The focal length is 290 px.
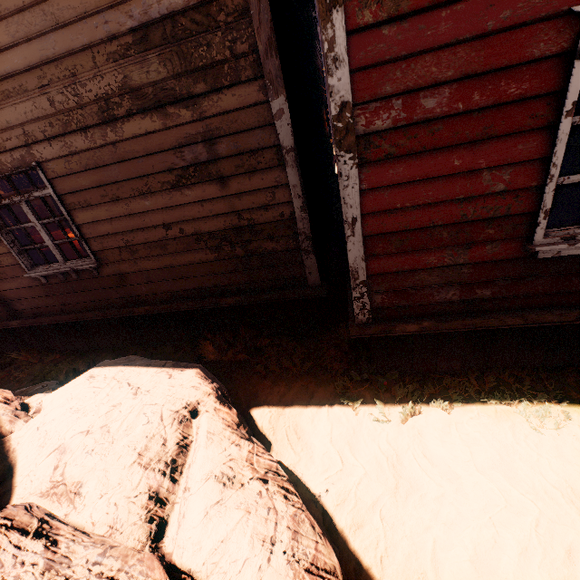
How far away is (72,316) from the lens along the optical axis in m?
5.14

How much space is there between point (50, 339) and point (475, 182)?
756 centimetres

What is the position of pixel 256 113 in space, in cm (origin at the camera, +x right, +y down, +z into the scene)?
(-36, -190, 313)

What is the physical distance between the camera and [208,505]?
214 cm

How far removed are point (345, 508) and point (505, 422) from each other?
74.1 inches

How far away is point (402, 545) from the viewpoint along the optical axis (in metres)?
2.39

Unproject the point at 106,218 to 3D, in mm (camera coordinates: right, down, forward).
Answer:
(-2583, -1001, 4082)

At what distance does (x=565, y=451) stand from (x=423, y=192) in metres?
2.76

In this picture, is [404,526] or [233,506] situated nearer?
[233,506]

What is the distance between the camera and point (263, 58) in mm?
2846

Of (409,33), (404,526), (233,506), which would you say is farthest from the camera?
(404,526)

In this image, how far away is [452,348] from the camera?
3.46 m

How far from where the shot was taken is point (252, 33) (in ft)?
9.08

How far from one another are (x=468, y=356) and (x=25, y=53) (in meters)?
6.03

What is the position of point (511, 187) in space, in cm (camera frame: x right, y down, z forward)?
(179, -83, 235)

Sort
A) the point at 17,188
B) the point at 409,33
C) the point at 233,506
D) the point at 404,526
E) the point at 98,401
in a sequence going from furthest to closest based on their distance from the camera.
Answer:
1. the point at 17,188
2. the point at 98,401
3. the point at 404,526
4. the point at 233,506
5. the point at 409,33

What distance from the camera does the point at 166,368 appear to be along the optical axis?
149 inches

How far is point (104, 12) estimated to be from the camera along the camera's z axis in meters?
2.85

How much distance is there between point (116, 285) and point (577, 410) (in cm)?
618

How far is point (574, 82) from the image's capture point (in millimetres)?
1932

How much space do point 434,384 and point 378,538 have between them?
1.80 meters

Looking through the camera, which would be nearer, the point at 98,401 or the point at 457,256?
the point at 457,256
